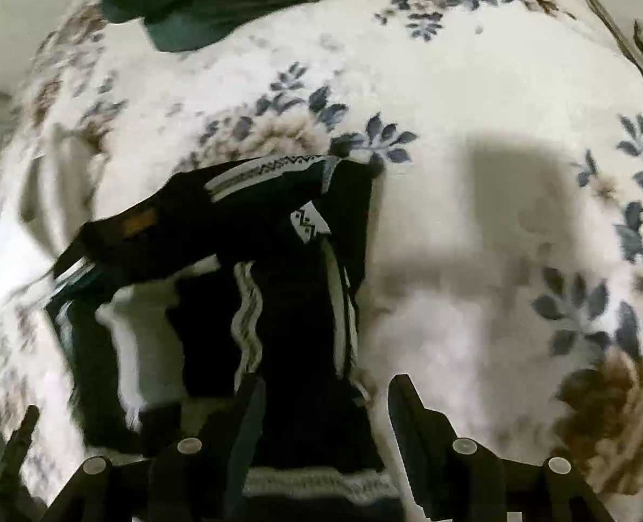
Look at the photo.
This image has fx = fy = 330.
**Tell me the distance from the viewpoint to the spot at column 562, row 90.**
22.5 cm

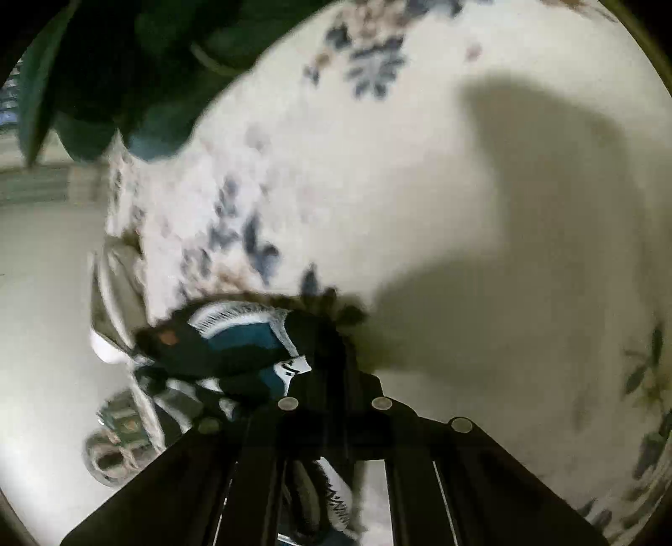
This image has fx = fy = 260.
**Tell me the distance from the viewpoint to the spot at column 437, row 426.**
6.6 cm

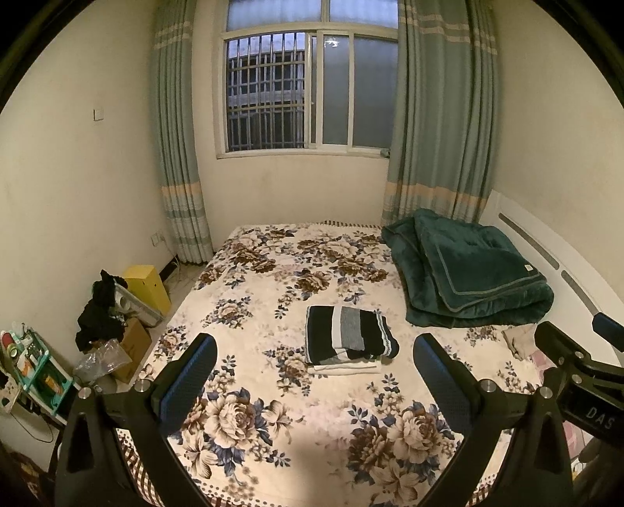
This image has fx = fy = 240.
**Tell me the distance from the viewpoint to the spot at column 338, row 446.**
47.7 cm

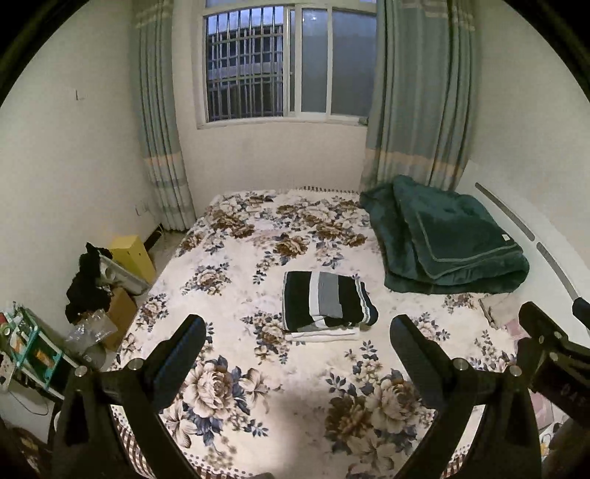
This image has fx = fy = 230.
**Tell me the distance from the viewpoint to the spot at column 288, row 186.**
158.4 cm

